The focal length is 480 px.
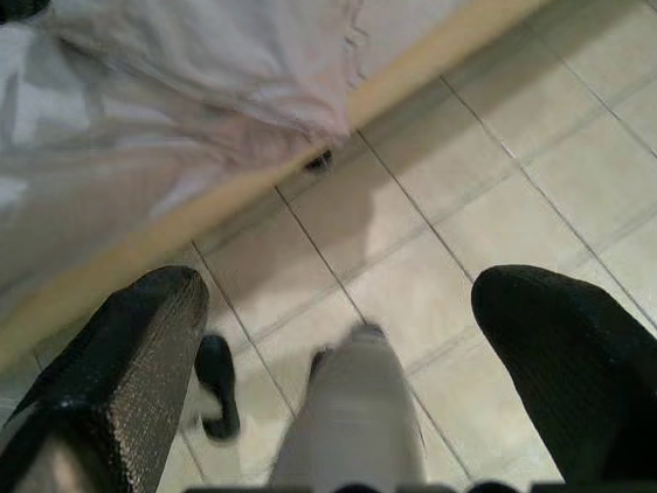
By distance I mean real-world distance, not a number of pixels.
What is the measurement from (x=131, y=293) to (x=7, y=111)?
444mm

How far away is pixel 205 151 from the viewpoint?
1.648 feet

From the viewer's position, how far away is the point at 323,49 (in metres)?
0.435

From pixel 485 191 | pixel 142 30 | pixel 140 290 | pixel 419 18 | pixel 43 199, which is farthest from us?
pixel 485 191

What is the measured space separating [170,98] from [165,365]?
16.78 inches

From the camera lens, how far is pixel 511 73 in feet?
2.818

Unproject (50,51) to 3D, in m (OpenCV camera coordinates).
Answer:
(-0.254, -0.178, 0.424)

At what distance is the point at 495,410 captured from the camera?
2.431ft

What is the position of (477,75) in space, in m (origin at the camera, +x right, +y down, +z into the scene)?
(0.270, -0.310, 0.863)

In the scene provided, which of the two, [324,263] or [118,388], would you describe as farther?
[324,263]

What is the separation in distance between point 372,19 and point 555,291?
0.510 meters

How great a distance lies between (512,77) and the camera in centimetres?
85.7

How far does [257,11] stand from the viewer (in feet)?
1.297

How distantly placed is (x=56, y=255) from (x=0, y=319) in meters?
0.131

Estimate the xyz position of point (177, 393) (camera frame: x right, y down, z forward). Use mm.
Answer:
(-27, 26, 84)

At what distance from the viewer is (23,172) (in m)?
0.425

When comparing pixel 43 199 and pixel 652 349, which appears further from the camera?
pixel 43 199

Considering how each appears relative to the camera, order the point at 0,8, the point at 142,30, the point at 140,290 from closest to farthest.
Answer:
the point at 140,290 < the point at 0,8 < the point at 142,30

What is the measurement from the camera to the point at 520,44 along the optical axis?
0.872 m

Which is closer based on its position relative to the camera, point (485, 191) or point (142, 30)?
point (142, 30)

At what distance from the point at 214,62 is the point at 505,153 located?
579 millimetres

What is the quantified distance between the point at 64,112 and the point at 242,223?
0.432 metres

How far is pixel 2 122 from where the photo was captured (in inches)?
16.46
